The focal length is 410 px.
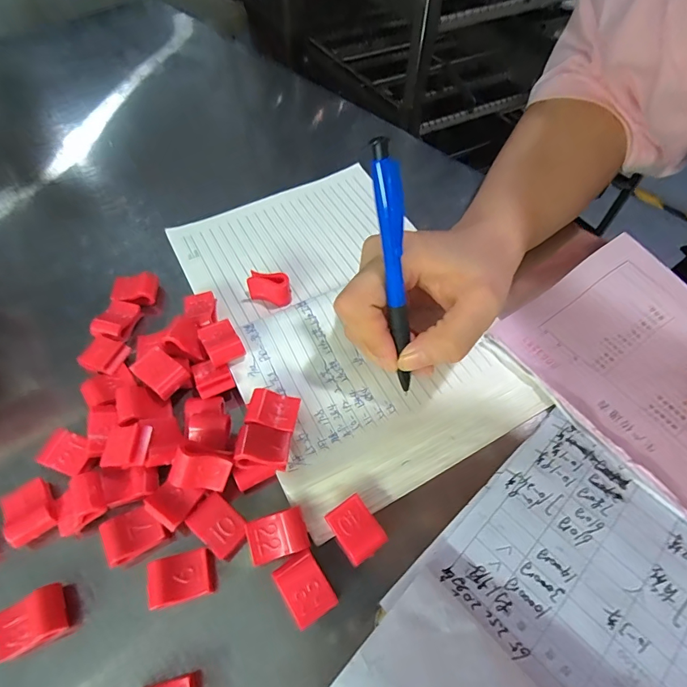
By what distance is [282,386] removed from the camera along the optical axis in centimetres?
24.4

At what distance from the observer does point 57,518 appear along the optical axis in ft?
0.67

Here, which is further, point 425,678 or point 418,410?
point 418,410

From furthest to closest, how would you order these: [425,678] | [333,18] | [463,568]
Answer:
[333,18], [463,568], [425,678]

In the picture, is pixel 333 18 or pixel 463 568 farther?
pixel 333 18

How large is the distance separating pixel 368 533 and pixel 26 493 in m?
0.17

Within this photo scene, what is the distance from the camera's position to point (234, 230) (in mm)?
325

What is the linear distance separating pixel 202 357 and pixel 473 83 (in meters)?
0.75

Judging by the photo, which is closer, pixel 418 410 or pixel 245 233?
pixel 418 410

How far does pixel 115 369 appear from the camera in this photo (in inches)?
9.63

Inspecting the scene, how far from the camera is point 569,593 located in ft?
0.63

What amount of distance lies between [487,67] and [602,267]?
633 mm

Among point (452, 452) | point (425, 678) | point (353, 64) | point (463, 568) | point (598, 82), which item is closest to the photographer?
point (425, 678)

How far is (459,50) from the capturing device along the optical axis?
0.68 m

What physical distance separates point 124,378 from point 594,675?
0.28 m

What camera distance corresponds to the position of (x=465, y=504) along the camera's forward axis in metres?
0.22

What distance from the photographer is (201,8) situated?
2.445ft

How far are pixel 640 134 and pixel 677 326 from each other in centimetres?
14.6

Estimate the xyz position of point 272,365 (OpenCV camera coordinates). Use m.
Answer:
(-0.043, 0.013, 0.249)

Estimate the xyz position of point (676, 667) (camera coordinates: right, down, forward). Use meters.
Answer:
(0.144, 0.141, 0.177)

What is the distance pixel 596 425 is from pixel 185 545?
23.0 cm

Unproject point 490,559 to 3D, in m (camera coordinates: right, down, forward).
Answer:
(0.072, 0.106, 0.201)

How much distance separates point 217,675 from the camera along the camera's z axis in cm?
18.0
